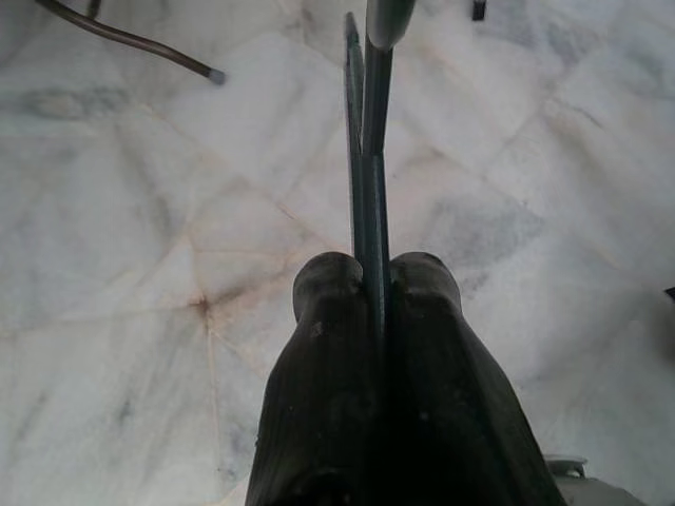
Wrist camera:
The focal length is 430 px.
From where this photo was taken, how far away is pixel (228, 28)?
Approx. 0.903 m.
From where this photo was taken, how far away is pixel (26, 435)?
Approx. 0.718 m.
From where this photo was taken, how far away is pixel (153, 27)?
Approx. 0.929 m.
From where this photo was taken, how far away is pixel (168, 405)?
Approx. 0.703 m.
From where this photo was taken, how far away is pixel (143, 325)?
Approx. 0.752 m.
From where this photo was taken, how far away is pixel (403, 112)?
Approx. 0.800 m.
